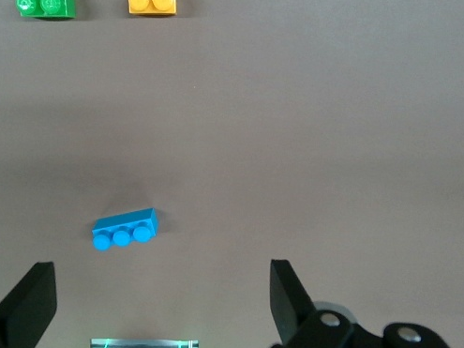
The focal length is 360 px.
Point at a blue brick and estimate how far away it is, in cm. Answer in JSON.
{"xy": [125, 229], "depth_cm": 56.7}
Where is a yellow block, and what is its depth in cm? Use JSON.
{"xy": [151, 0], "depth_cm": 47.7}
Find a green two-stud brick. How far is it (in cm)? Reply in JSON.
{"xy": [47, 4], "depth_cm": 47.1}
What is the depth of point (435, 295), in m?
0.638
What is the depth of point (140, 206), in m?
0.599
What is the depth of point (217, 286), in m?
0.639
